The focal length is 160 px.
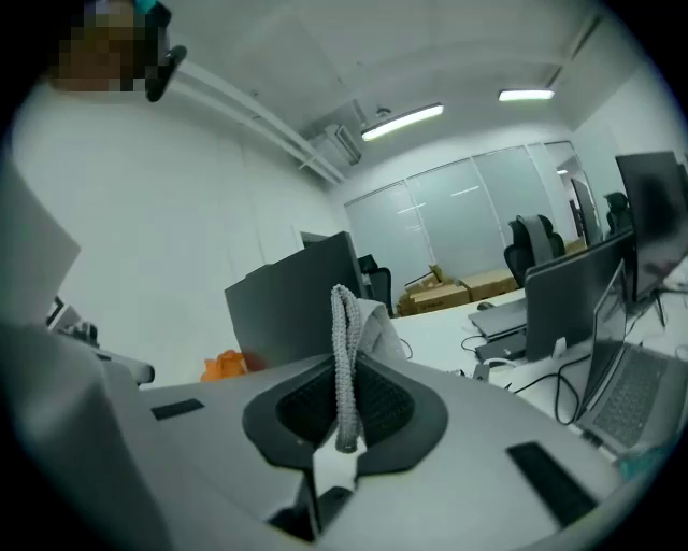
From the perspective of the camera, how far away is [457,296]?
1735 mm

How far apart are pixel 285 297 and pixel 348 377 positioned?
261 mm

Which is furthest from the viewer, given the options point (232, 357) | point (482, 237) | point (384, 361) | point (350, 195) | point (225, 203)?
point (350, 195)

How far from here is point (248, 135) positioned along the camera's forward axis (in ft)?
4.704

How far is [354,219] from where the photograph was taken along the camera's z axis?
9.354 feet

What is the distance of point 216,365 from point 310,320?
2.201 feet

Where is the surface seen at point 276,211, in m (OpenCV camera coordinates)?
(-0.790, -0.692, 1.659)

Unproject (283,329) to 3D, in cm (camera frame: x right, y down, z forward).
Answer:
(-14.2, 12.2, 33.3)

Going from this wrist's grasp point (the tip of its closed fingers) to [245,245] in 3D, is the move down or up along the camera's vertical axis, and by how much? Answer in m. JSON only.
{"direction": "up", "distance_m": 0.287}

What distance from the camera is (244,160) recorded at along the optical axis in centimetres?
134.7

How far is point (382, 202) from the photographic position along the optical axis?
8.586 ft

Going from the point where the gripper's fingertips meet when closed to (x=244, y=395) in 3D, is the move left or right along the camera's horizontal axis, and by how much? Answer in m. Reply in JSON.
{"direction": "left", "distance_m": 0.033}

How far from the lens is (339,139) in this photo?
2027 millimetres

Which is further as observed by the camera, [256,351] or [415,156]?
[415,156]

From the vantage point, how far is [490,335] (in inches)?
17.66

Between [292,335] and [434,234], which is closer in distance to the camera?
[292,335]

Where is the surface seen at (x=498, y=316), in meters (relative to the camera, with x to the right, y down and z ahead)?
(0.630, 0.181, 0.529)

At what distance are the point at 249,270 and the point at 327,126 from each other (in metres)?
2.611

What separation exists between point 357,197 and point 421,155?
1326 millimetres

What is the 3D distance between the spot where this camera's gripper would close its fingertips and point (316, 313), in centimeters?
17.4

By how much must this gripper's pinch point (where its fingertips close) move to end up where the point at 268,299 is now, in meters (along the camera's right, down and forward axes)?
(-0.176, 0.006, 0.242)

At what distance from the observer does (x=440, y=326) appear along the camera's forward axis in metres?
0.721

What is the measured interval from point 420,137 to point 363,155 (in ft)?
3.488

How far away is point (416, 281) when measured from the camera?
233.9 cm

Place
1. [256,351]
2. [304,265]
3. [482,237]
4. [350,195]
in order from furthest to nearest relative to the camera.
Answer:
[350,195] > [482,237] > [256,351] > [304,265]

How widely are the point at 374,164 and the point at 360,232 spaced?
127.8 centimetres

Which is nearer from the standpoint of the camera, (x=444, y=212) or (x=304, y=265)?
(x=304, y=265)
